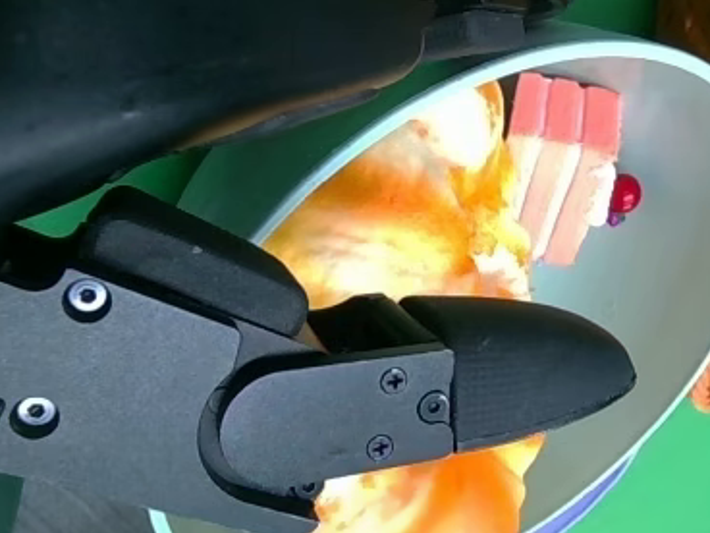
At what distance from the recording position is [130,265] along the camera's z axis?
0.103 m

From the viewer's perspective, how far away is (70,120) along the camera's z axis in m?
0.072

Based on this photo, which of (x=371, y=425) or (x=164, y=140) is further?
(x=371, y=425)

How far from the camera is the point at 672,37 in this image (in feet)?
0.861

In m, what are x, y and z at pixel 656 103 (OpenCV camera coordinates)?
(0.085, -0.046, 0.207)

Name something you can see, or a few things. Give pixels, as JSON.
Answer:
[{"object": "cake", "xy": [566, 178]}]

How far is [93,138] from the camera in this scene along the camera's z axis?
7.4cm

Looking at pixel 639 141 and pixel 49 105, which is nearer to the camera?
pixel 49 105

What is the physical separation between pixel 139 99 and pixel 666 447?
1.738ft

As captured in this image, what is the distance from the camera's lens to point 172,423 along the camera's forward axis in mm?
107

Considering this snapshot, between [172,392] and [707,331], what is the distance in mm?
199

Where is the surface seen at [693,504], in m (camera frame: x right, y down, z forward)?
(0.291, 0.206, 0.620)

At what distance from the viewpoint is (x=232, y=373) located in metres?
0.110

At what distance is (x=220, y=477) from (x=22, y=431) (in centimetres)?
2.9

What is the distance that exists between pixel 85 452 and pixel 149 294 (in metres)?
0.023

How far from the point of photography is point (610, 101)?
0.693 ft

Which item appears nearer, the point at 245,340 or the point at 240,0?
the point at 240,0

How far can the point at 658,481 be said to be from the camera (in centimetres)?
55.7
